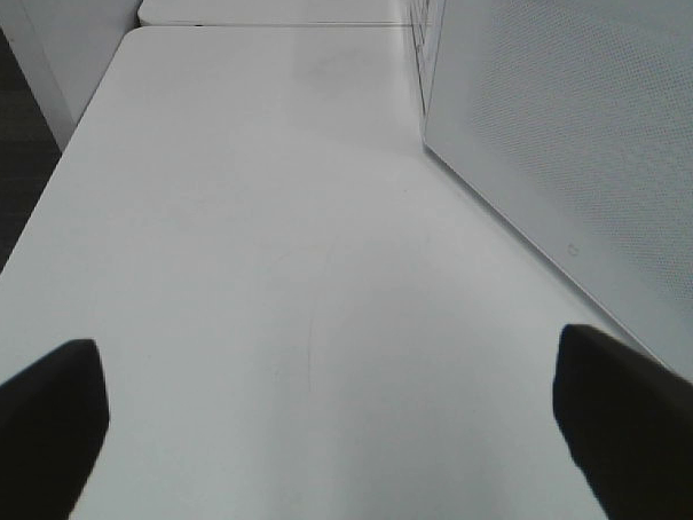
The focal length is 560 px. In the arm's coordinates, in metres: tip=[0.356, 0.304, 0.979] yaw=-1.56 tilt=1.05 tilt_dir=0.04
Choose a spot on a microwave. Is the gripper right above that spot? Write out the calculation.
Microwave: pixel (557, 72)
Spot straight below the gripper: below the image
Error right in the image ≈ 0.147 m
Error up in the image ≈ 0.255 m
Image right, in the arm's axes = (cos(yaw), sin(yaw)) = (cos(-1.56), sin(-1.56)) = (0.011, -1.000)
Image up, in the arm's axes = (-sin(yaw), cos(yaw)) = (1.000, 0.011)
Move = error right × image right + error up × image up = 0.147 × (0.011, -1.000) + 0.255 × (1.000, 0.011) = (0.257, -0.144) m
New position = tip + move = (0.356, 0.304) + (0.257, -0.144) = (0.613, 0.160) m
Distance to move = √(0.257² + (-0.144)²) = 0.295 m
Lined up (within 0.02 m)? 0.295 ≥ 0.02, so no
